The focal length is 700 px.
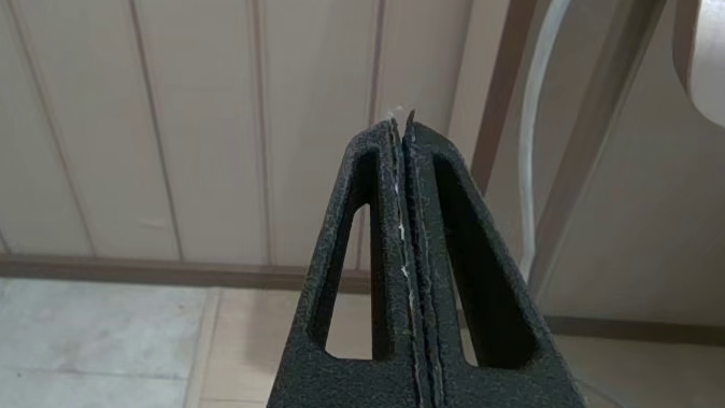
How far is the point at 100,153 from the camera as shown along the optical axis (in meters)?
0.779

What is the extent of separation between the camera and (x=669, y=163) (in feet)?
2.339

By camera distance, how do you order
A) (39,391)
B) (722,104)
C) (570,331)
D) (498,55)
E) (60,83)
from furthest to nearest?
1. (570,331)
2. (39,391)
3. (60,83)
4. (498,55)
5. (722,104)

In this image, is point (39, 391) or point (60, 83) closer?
point (60, 83)

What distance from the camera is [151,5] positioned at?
25.24 inches

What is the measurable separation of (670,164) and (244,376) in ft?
1.786

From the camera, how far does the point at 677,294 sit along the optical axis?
2.899 ft

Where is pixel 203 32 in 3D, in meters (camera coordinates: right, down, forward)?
(-0.155, -0.167, 0.665)

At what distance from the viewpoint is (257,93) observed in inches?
28.32

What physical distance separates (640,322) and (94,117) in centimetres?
72.7

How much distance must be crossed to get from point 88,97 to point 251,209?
0.234 m

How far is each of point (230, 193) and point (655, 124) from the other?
472 mm

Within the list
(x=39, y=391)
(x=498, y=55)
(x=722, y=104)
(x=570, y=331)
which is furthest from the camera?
(x=570, y=331)

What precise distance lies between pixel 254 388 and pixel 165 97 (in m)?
0.371

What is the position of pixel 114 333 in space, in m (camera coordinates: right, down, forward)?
(-0.317, 0.164, 0.881)

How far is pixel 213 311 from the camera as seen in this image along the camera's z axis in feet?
3.009

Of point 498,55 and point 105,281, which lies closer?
point 498,55

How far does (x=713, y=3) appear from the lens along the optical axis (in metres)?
0.233

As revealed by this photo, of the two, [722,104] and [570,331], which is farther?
[570,331]

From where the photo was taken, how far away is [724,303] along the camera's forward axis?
35.16 inches

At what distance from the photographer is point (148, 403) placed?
32.52 inches

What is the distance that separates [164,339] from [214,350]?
0.217 ft

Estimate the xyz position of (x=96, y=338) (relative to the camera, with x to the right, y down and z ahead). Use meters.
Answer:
(-0.337, 0.169, 0.872)
